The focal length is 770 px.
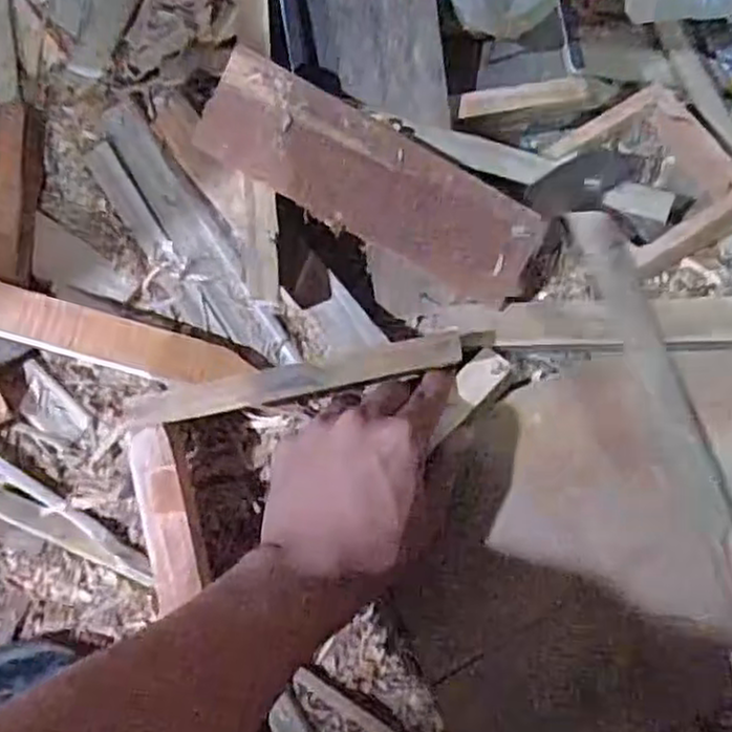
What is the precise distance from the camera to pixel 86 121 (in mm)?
518

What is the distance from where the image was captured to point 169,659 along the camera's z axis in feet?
0.94

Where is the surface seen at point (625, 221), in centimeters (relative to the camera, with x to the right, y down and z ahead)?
(15.7, -8.7, 46.8)

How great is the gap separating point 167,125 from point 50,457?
0.740ft

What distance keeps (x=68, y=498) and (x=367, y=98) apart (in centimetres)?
29.4

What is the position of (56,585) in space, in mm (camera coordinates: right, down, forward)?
(-183, 130, 457)

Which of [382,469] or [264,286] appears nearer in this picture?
[382,469]

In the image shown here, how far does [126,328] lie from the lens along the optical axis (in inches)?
18.18

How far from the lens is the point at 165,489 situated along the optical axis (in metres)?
0.43

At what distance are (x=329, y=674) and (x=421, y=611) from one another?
63 mm

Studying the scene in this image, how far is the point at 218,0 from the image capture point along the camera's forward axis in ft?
1.72

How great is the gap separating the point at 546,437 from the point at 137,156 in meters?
0.32

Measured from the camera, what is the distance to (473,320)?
46.9 cm

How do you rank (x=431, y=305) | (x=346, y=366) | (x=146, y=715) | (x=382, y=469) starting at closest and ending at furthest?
(x=146, y=715) → (x=382, y=469) → (x=346, y=366) → (x=431, y=305)

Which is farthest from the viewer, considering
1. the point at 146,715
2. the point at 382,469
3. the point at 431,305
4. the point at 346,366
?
the point at 431,305

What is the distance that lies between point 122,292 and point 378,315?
166mm

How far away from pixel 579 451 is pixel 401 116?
21.7cm

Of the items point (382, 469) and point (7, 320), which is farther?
point (7, 320)

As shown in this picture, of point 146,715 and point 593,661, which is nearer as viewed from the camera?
point 146,715

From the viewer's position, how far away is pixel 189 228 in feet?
1.64

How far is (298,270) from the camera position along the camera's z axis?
46.4 cm

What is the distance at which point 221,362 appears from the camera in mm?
465

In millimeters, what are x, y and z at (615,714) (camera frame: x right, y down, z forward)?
(137, 192, 427)
